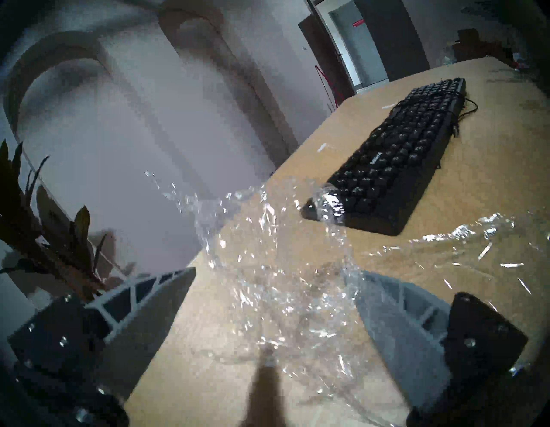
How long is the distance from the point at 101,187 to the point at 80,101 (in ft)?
2.12

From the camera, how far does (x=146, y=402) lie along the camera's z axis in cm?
17.0

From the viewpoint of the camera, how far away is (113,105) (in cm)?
132.5

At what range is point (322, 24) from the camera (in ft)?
10.60

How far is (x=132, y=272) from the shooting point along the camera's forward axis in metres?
1.35

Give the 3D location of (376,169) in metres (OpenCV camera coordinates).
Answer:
(0.136, -0.055, 0.262)

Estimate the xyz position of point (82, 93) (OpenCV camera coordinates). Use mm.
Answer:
(-1334, -836, 1162)

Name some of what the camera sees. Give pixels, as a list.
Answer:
- film (267,238)

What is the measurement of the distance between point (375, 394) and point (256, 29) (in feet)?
9.98

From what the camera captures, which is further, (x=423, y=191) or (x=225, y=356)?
(x=423, y=191)

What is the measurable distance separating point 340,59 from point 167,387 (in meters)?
4.67

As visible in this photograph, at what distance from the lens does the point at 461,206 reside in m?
0.17

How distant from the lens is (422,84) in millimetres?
522

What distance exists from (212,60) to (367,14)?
301.9 centimetres

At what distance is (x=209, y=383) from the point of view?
0.538 ft

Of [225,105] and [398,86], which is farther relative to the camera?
[225,105]

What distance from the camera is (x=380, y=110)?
0.52 meters

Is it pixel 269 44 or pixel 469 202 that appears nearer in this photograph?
pixel 469 202
